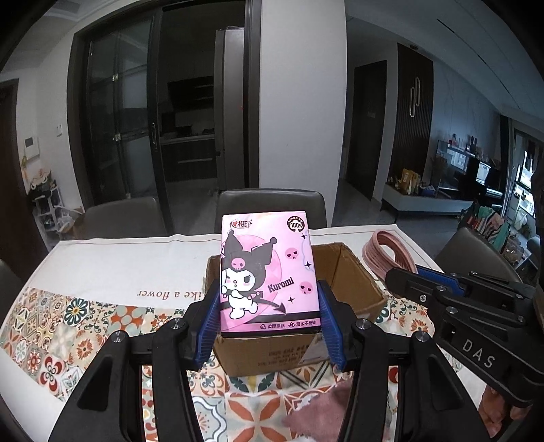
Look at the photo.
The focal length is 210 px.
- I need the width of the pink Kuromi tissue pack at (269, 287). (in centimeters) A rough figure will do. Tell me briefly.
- About 5 centimeters, judging by the image.
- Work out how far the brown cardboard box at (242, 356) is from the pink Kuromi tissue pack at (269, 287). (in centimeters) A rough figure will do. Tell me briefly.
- It's about 19 centimeters.
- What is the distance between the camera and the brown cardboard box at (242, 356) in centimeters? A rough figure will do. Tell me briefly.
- It's 23 centimeters away.
